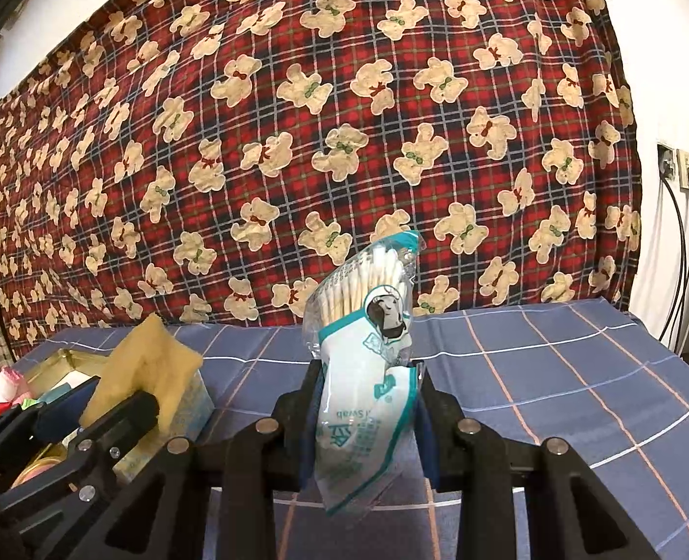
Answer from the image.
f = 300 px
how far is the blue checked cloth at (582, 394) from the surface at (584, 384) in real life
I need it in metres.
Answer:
0.020 metres.
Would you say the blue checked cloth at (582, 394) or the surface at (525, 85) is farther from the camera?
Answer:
The surface at (525, 85).
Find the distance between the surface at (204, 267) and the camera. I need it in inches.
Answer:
16.4 inches.
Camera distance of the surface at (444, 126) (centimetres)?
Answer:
34.0 centimetres.
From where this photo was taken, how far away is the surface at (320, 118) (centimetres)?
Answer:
34.3 centimetres.
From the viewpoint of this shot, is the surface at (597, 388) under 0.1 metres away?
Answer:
Nope.
